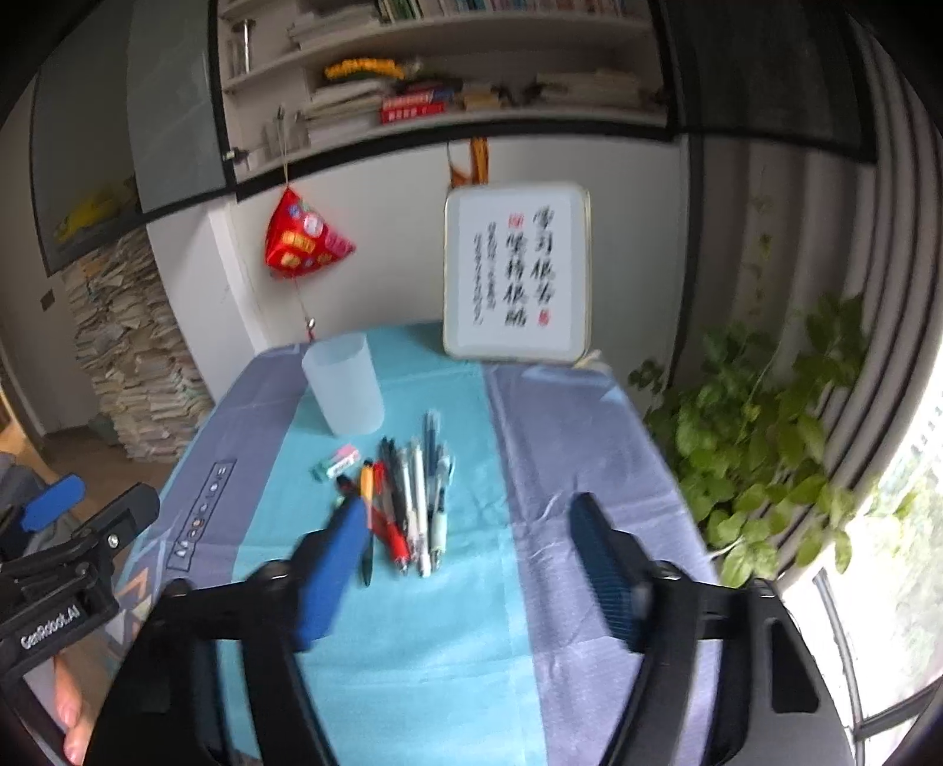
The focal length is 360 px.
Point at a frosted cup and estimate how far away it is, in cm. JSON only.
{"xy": [339, 365], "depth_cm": 33.3}
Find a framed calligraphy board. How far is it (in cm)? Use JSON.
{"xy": [515, 243], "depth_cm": 43.1}
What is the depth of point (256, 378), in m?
0.53
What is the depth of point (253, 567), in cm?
25.6
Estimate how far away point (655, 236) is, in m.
0.69
